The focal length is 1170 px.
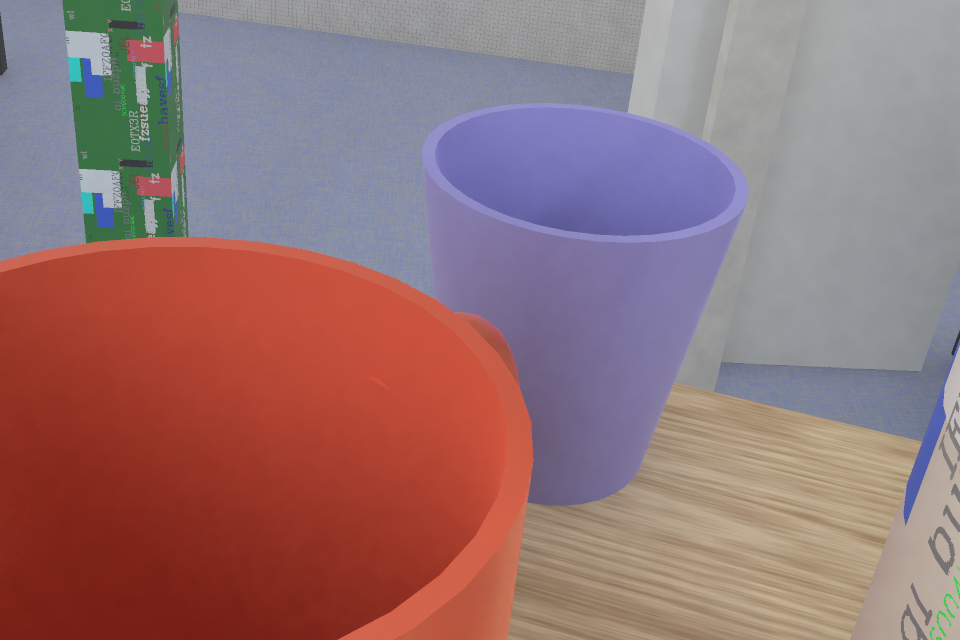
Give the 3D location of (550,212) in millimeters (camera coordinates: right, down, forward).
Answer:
(19, -28, 308)

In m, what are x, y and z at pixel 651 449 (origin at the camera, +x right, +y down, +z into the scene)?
(0.046, 0.034, 0.310)

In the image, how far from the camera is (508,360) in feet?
0.649

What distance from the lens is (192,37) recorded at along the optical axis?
3.159m

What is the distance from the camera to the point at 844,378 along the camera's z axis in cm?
200.3

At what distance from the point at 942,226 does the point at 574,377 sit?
178.8 cm

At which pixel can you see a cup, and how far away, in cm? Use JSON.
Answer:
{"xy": [577, 289], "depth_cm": 24.4}

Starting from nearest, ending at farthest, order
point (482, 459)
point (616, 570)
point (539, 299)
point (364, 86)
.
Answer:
point (482, 459)
point (539, 299)
point (616, 570)
point (364, 86)

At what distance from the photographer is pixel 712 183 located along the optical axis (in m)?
0.280

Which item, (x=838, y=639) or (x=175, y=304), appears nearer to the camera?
(x=175, y=304)

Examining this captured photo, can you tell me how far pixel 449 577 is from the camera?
11.8 cm

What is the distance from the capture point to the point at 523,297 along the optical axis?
249mm

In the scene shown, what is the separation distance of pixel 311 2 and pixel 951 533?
327.6 cm

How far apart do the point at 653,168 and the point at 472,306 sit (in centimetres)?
6.8

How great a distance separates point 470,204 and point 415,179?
7.548 feet

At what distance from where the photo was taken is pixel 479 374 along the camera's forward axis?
15.2 centimetres

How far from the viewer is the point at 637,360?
261mm

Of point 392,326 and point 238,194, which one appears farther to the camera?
point 238,194
